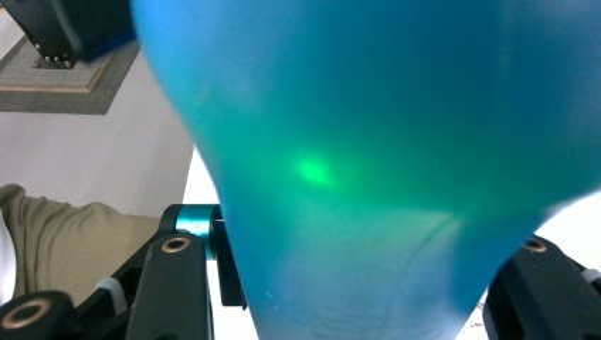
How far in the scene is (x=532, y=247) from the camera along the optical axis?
71 millimetres

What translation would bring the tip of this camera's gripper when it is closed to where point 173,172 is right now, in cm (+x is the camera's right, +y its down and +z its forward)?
(-41.4, 0.2, 87.3)

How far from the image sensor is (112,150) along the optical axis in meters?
1.022

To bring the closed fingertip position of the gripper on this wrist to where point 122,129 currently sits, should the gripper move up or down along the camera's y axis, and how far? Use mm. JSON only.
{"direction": "up", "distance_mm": 147}

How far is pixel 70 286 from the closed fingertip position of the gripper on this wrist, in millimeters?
391

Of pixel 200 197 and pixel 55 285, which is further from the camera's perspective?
pixel 55 285

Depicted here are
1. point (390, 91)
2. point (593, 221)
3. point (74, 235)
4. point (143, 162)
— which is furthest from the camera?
point (143, 162)

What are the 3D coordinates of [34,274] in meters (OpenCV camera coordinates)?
(-0.305, 0.120, 0.351)

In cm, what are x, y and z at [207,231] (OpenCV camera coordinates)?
(-2.6, 1.8, 8.8)

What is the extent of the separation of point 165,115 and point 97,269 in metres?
0.852

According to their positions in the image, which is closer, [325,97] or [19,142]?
[325,97]

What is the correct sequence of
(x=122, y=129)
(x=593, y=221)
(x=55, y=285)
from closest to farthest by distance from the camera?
(x=593, y=221), (x=55, y=285), (x=122, y=129)

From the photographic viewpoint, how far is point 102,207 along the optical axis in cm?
42.7

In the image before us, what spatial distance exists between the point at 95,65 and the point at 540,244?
148.2 cm

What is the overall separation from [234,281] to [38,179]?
3.817 ft

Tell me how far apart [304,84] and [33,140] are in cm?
133.3

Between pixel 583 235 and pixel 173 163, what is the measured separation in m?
0.991

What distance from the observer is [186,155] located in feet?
3.361

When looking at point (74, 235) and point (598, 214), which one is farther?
point (74, 235)

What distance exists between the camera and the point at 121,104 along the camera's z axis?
1.143m

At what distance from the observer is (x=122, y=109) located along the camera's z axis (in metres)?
1.124

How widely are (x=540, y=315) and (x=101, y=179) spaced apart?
1124mm

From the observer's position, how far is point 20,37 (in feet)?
4.204

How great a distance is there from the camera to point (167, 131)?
1078 millimetres

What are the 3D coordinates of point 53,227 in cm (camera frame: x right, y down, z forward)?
(-30.6, 7.2, 37.9)

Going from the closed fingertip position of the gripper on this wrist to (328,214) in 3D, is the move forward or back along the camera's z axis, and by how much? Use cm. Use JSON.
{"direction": "back", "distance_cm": 6.1}

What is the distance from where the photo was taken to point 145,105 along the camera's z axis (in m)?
1.141
